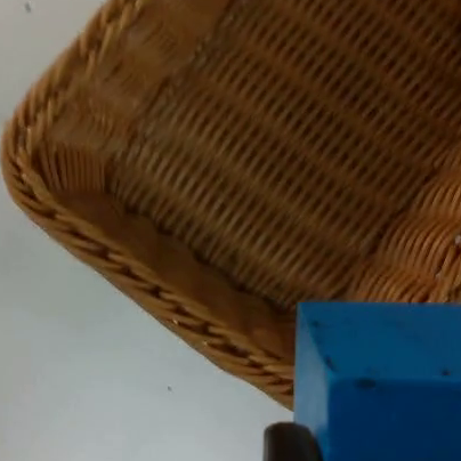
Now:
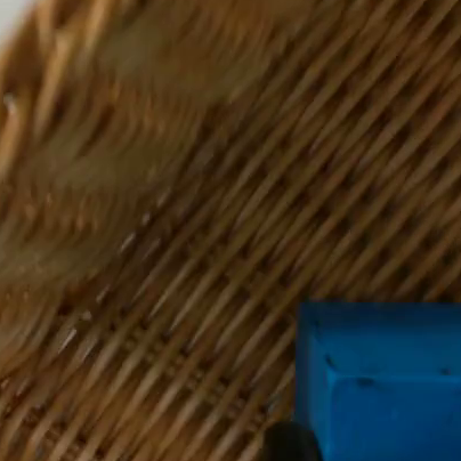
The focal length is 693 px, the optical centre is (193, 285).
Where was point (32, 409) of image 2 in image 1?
[145, 129]
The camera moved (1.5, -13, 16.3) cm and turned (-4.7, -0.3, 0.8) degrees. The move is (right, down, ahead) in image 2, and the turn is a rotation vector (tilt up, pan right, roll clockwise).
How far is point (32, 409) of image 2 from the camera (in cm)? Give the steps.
Same point in image 1: (145, 129)
Lens distortion: small
Corrected for the turn = (145, 129) rotated by (4.7, 0.3, -0.8) degrees = (145, 69)
Shift in y = 69 - 409 = -340 px
Pixels from centre = 69 - 285 = -216 px
Depth = (focal length * move down - pixels from centre * move ahead) / shift = (693 * (-13) - (-216) * 16.3) / (-340) = (-9009 - (-3520.8)) / (-340) = -5488.2 / (-340) = 16.1 cm
